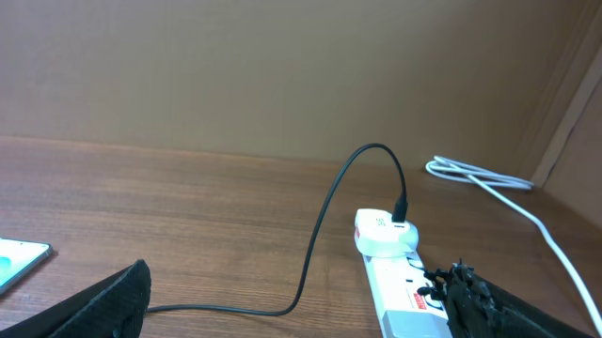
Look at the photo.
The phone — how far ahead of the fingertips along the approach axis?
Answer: 7.0 inches.
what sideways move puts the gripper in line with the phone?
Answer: Left: 11.4 inches.
